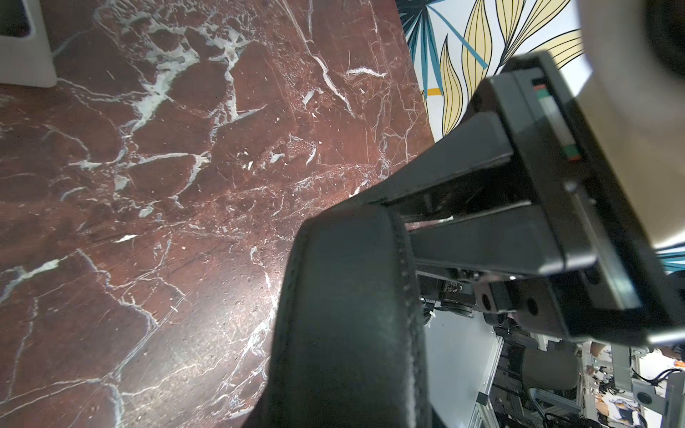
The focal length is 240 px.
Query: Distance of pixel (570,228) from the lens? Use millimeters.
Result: Around 75 mm.
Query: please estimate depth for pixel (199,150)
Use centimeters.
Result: Around 27 cm.
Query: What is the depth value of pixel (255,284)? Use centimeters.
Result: Around 31 cm.
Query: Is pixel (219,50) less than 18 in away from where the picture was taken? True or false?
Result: True.
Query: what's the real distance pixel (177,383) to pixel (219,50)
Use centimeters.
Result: Around 35 cm.
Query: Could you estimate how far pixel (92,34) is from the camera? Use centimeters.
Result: Around 22 cm.
